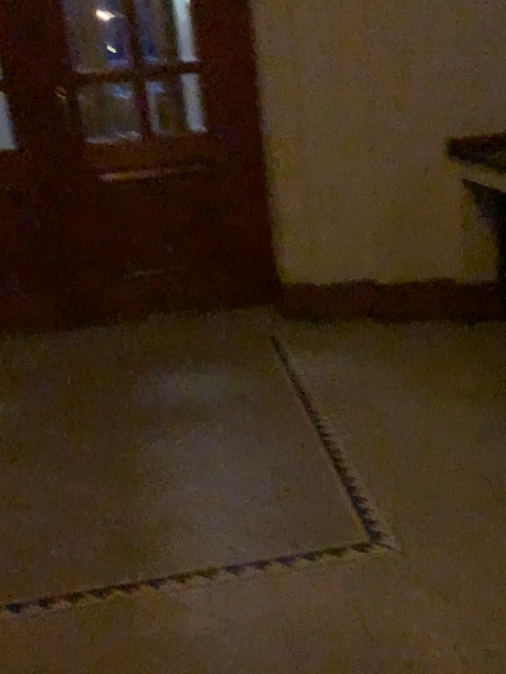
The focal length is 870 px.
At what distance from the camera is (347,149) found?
4757 mm

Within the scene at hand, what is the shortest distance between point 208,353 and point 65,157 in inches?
57.2

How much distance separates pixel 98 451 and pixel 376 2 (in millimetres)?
2660

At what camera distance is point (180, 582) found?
2594 millimetres

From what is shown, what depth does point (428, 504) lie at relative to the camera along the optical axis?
2.86 metres

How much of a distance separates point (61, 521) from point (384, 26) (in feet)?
9.78

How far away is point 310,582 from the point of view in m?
2.52

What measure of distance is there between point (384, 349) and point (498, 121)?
4.40 feet

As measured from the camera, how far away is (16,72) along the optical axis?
492 cm

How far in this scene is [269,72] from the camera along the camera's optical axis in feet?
15.7

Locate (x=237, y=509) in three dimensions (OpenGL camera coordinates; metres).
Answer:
(-0.05, -0.60, -3.00)

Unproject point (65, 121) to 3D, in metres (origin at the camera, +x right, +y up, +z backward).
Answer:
(-1.05, 1.22, -5.05)

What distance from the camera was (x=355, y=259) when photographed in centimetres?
491

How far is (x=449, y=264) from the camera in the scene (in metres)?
4.70

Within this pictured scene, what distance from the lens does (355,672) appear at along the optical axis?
2.11 meters

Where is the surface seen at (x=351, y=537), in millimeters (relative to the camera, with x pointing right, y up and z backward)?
(313, -639, -2732)

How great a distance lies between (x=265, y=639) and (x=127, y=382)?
226 cm
